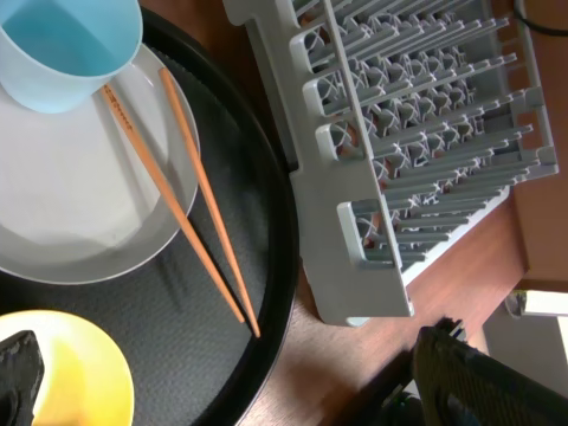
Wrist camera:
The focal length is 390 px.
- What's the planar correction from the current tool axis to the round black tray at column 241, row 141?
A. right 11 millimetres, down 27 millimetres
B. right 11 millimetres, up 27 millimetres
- A
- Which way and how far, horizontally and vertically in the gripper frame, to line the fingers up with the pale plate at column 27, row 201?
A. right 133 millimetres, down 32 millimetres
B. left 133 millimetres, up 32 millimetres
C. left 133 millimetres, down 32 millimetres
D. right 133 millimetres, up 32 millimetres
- C
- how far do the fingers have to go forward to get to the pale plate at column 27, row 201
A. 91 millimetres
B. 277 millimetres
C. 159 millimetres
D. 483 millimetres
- C
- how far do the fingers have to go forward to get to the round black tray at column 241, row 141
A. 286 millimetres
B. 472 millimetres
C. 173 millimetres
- A
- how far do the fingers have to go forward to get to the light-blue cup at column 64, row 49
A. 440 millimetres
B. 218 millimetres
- B
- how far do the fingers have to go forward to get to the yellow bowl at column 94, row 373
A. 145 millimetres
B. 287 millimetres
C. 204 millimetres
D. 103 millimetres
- D
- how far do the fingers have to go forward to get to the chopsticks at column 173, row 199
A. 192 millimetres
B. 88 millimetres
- A
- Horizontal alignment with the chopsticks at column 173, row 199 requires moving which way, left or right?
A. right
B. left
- B
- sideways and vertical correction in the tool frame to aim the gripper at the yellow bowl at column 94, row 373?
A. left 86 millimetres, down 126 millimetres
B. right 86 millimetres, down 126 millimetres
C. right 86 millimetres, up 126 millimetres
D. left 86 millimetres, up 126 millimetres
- A
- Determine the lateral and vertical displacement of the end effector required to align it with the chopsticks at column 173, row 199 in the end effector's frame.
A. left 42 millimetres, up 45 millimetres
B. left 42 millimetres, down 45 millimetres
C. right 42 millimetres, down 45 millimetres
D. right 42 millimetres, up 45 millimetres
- B
